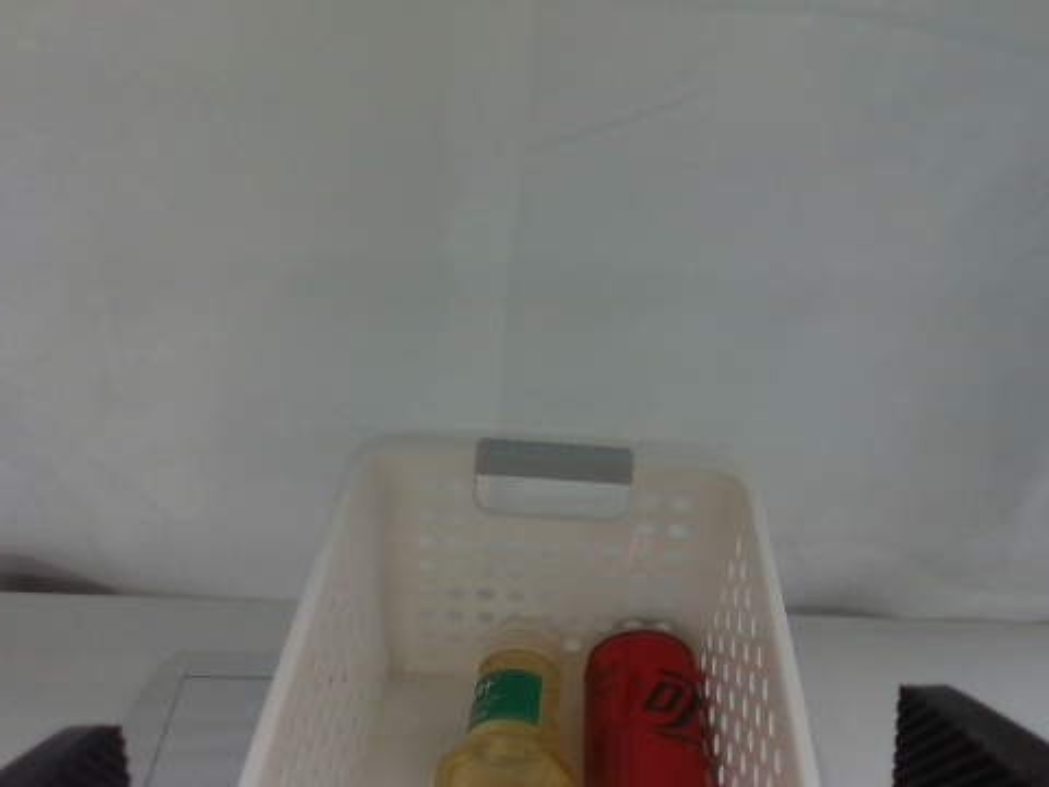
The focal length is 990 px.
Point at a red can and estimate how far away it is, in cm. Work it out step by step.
Location: (643, 707)
Opposite edges: (586, 708), (702, 708)
Size in pixels = 702 − 586 = 116 px
Physical size ≈ 5.3 cm
Distance = focal length × physical size ÷ size in pixels = 990 × 5.3 ÷ 116 = 45.2 cm
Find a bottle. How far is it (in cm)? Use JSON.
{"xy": [523, 718], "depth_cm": 44.0}
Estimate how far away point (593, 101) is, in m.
0.390
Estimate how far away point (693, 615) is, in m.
0.490
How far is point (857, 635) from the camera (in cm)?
54.8
